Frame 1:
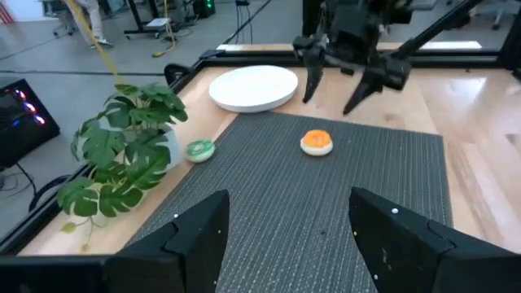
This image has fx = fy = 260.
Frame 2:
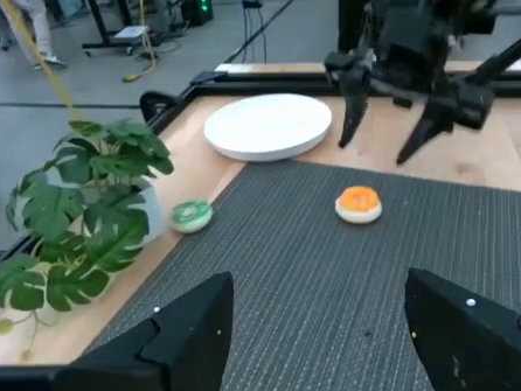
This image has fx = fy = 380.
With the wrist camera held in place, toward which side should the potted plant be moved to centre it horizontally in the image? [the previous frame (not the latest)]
right

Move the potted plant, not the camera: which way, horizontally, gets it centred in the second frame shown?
right

